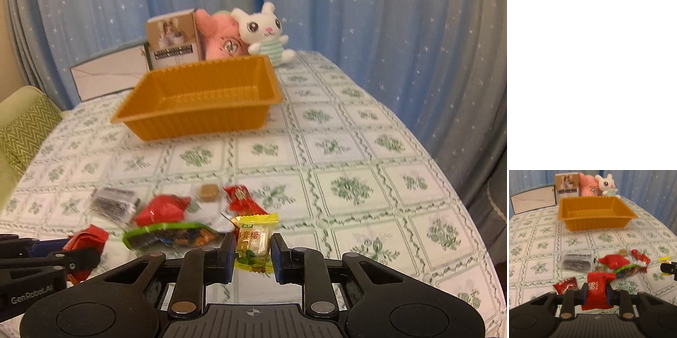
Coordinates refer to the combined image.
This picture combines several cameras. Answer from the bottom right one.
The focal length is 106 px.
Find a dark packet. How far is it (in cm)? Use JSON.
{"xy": [576, 263], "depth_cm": 23.7}
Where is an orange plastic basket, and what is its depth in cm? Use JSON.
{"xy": [595, 217], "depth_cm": 29.9}
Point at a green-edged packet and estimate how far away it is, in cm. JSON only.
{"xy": [627, 270], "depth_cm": 22.8}
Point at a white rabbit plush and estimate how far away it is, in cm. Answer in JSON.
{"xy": [608, 185], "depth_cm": 49.1}
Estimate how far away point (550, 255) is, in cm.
27.1
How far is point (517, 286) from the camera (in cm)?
19.7
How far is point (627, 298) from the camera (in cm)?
8.3
